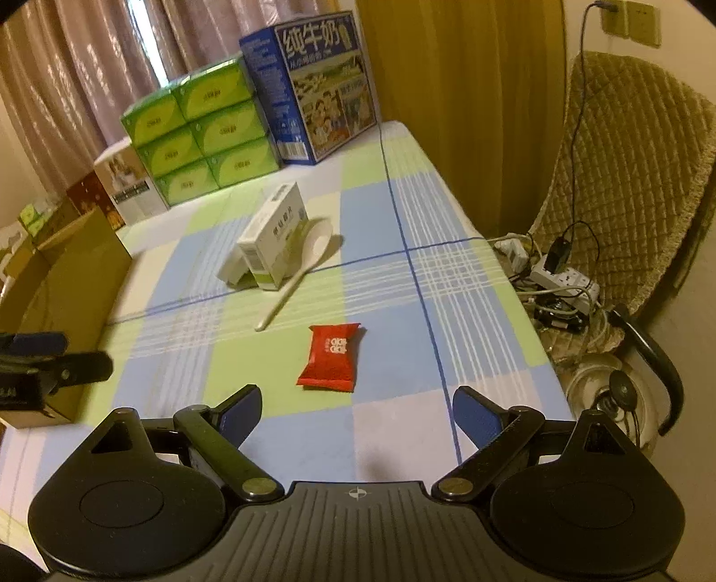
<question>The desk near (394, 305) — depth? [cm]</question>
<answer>32.8 centimeters</answer>
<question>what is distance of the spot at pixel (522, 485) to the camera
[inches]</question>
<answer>2.1 inches</answer>
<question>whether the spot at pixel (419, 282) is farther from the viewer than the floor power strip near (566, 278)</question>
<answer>no</answer>
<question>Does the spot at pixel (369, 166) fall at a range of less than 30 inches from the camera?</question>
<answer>yes</answer>
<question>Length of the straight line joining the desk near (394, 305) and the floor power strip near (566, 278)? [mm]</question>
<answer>486 millimeters</answer>
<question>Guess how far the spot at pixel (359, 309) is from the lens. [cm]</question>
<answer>33.4 centimeters</answer>
